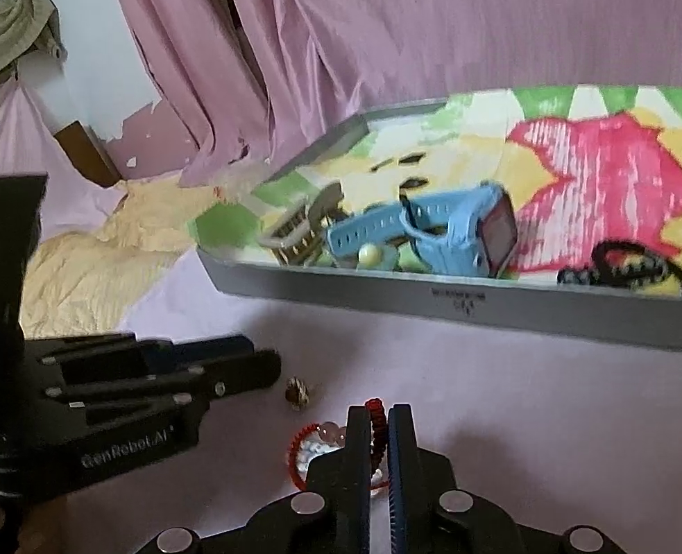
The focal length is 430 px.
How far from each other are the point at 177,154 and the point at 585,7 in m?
1.817

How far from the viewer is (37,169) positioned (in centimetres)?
183.8

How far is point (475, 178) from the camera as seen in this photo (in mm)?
294

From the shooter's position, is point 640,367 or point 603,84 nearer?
point 640,367

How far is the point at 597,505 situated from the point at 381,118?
390 millimetres

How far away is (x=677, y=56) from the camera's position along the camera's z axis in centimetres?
58.9

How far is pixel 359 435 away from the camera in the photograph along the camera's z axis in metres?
0.100

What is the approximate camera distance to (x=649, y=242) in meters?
0.183

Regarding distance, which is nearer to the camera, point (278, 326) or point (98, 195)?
point (278, 326)

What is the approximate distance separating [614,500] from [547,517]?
0.024m

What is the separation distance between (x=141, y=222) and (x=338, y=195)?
1.617 meters

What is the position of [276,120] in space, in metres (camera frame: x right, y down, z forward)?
(-0.192, -0.458, 1.182)

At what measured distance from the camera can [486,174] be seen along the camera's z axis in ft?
0.969

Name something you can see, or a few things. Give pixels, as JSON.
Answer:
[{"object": "black bracelet", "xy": [624, 267]}, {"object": "red-and-white bracelet", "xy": [313, 453]}]

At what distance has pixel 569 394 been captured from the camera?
0.143 m

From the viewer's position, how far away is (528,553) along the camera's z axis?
57 millimetres

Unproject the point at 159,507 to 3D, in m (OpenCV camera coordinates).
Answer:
(-0.087, 0.105, 0.165)

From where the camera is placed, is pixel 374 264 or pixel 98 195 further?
pixel 98 195
